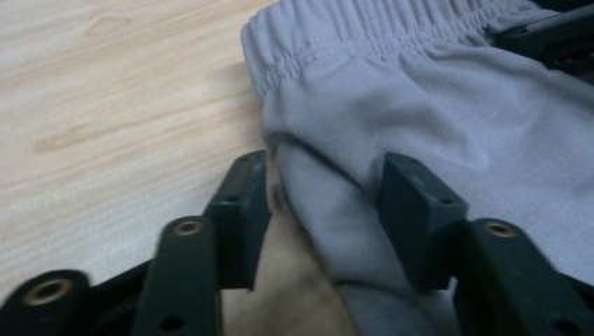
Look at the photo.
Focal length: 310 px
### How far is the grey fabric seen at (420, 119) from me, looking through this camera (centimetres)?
I'd say 10.6cm.

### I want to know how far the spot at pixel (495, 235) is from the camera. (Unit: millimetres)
Estimated at 64mm.

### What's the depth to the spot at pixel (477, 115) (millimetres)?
115mm from the camera.

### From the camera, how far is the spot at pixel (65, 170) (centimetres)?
Maybe 11.3cm.

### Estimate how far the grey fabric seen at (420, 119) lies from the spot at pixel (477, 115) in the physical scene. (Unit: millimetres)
That's roughly 27mm.

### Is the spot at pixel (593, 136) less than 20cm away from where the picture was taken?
yes

